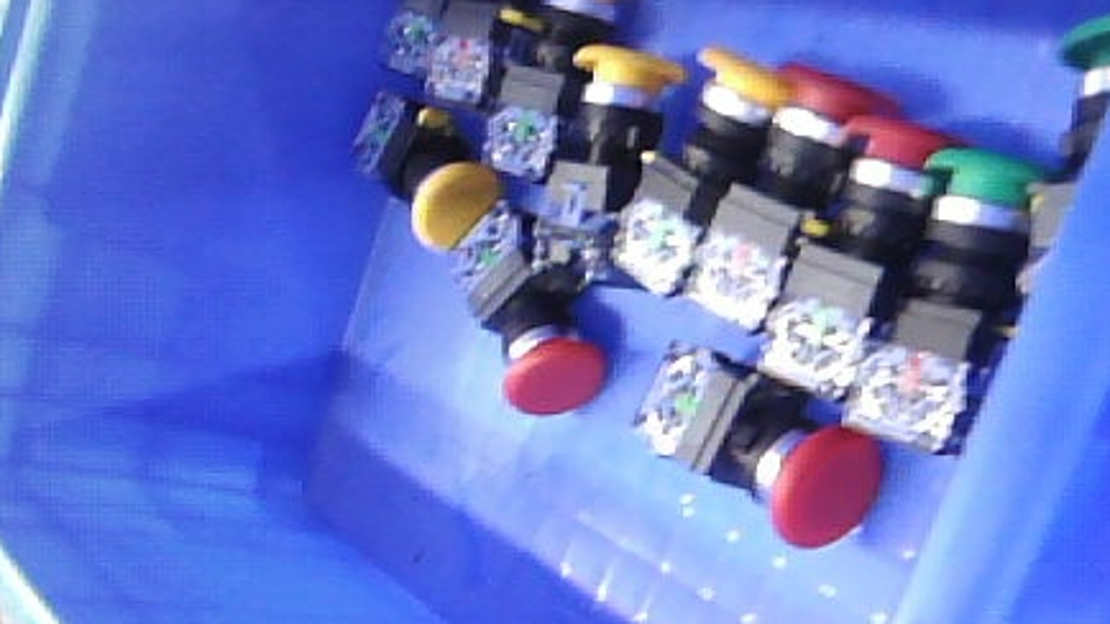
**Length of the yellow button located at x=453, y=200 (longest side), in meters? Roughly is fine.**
0.04

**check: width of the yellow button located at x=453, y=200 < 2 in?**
Yes.

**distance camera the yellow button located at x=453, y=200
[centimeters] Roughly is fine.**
48

